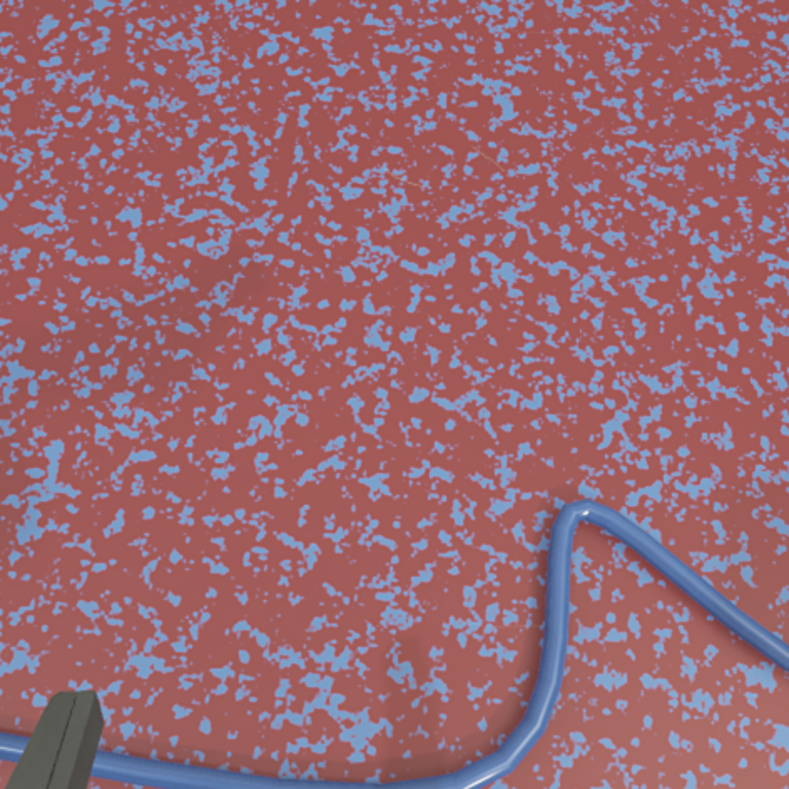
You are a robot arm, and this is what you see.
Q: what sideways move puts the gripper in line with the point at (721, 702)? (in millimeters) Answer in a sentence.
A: Relative to the jaws, the side-to-side position of the point at (721, 702) is 69 mm to the right.
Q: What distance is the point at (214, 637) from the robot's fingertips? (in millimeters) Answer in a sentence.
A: Measured at the fingertips, my distance to the point at (214, 637) is 111 mm.
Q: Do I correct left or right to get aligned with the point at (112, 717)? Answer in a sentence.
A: Relative to my fingers, the point at (112, 717) is on my left.
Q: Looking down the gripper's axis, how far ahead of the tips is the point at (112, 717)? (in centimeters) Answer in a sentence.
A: The forward offset of the point at (112, 717) from the gripper's fingertips along the gripper's axis is 5.2 cm.
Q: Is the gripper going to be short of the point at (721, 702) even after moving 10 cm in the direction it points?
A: nope
